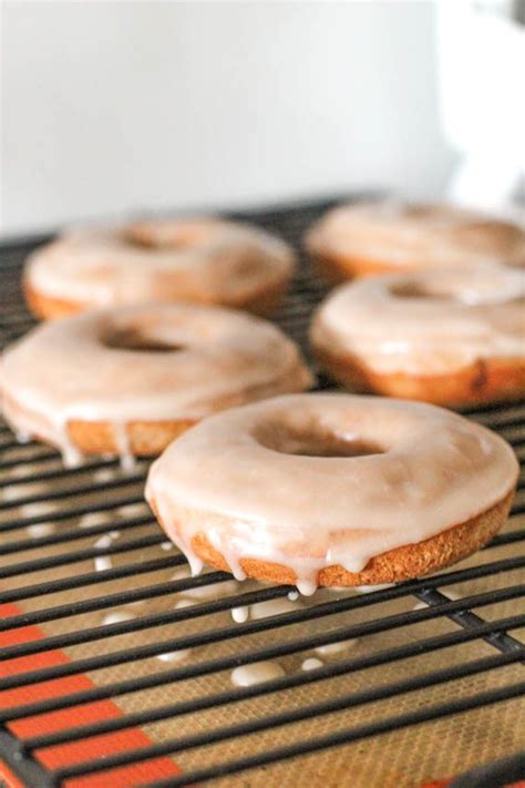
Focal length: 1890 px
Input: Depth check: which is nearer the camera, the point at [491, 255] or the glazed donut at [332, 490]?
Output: The glazed donut at [332, 490].
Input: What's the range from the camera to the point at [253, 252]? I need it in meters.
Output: About 0.597 m.
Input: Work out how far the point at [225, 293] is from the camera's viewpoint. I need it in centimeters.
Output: About 57.6 cm.
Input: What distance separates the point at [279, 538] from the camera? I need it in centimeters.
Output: About 40.8 cm.
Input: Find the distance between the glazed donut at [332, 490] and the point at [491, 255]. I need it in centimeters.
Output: About 20.2 cm.
